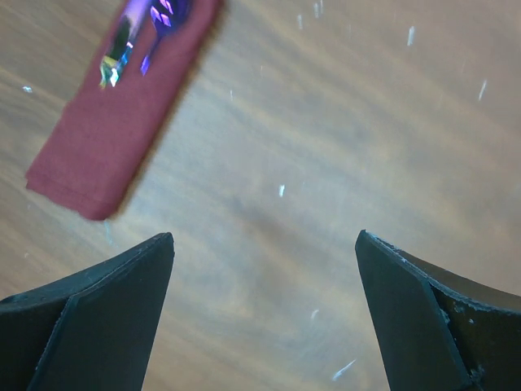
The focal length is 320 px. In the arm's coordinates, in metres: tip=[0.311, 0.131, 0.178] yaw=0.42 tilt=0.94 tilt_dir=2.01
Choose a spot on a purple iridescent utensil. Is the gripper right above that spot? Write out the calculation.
Purple iridescent utensil: pixel (168, 14)
Spot straight below the gripper: (268, 230)
Offset right in the picture ~ -0.092 m
Offset up in the picture ~ 0.199 m
Picture right, in the arm's axes = (cos(yaw), sin(yaw)) = (cos(0.42), sin(0.42)) = (0.913, 0.408)
Picture up, in the arm's axes = (-sin(yaw), cos(yaw)) = (-0.408, 0.913)
Move = offset right * picture right + offset up * picture up = -0.092 * (0.913, 0.408) + 0.199 * (-0.408, 0.913) = (-0.165, 0.144) m
Goal = tip + move = (0.311, 0.131) + (-0.165, 0.144) = (0.146, 0.275) m
Distance to move = sqrt((-0.165)**2 + 0.144**2) = 0.219 m
Lined up (within 0.02 m)? 0.219 >= 0.02, so no
